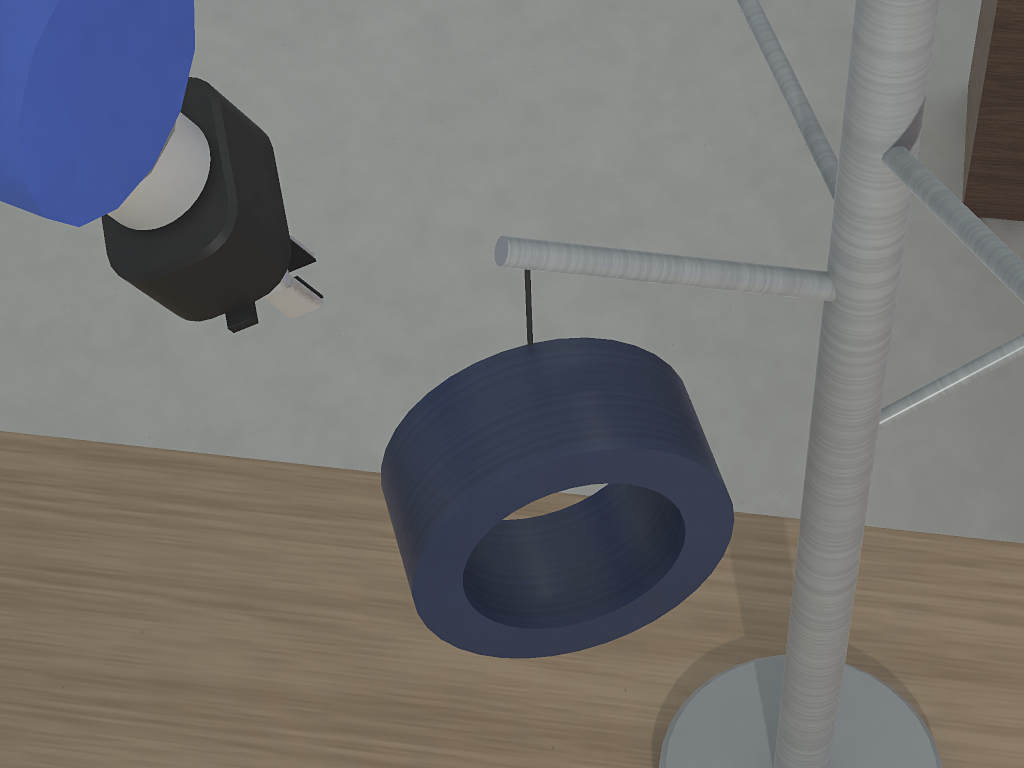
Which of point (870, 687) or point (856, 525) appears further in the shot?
point (870, 687)

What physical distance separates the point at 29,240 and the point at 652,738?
64.12 inches

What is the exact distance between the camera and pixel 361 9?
274.4 cm

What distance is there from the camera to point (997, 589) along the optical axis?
107.4 centimetres

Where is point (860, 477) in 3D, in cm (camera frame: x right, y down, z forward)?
(12.5, 3.4, 82.3)

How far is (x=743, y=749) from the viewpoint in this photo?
3.301 ft

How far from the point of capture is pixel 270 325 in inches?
95.21

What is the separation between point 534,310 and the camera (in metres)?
2.42

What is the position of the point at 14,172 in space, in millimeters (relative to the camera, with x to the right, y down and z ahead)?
(-165, -70, 757)

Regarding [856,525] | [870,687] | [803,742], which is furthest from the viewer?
[870,687]

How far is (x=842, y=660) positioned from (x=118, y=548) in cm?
37.4

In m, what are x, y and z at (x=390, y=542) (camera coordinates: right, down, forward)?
(-0.059, 0.076, 1.103)

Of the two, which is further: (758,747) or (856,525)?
(758,747)

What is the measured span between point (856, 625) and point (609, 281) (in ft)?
4.59

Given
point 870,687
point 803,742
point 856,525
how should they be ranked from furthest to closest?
1. point 870,687
2. point 803,742
3. point 856,525

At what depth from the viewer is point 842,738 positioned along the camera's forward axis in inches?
39.69

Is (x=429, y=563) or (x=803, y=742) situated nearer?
(x=429, y=563)

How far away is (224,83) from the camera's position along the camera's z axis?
266.6 centimetres

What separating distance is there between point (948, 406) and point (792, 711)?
55.68 inches

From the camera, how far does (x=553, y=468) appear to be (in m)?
0.71

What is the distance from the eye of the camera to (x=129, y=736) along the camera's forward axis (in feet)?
3.40

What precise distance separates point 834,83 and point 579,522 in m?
1.90

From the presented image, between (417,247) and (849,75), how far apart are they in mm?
1810
